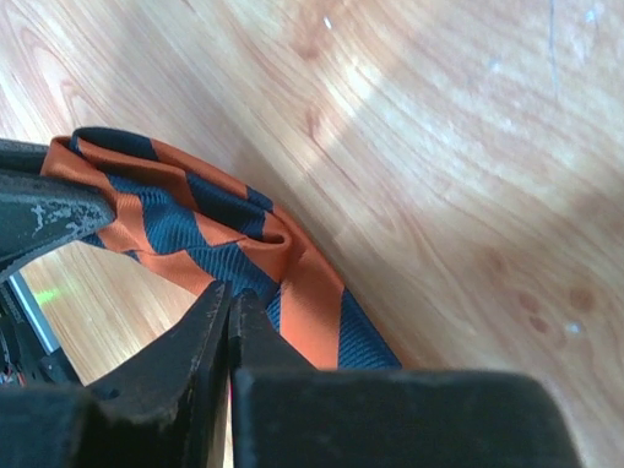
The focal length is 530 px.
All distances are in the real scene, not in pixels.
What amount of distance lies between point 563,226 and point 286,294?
7.4 cm

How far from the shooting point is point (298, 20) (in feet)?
0.464

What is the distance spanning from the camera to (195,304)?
12.6 centimetres

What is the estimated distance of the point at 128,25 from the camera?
0.189 m

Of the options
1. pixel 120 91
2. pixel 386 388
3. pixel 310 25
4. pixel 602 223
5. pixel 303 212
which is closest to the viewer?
pixel 386 388

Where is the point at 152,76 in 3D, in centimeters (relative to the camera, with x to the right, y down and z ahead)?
(-5.9, -5.8, 18.8)

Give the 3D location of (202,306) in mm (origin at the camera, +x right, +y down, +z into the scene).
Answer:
(-26, 17, 124)

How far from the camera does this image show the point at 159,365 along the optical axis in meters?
0.086

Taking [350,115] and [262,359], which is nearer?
[262,359]

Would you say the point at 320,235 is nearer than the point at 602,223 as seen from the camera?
No

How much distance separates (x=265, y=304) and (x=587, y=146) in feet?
0.296

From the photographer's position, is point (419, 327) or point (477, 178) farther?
point (419, 327)

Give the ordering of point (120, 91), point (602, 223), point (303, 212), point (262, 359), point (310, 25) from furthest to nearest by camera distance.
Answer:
1. point (120, 91)
2. point (303, 212)
3. point (310, 25)
4. point (602, 223)
5. point (262, 359)

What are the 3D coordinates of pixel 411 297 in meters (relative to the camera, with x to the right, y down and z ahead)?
(0.026, 0.017, 0.144)

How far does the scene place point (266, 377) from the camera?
0.034m

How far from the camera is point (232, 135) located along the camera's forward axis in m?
0.170

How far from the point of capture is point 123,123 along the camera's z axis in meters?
0.209

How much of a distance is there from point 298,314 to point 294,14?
0.084 meters

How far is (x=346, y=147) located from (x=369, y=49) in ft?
0.085

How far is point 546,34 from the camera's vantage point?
0.351ft

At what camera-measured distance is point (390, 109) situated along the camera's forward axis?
0.132m

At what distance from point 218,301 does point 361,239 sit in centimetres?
4.5
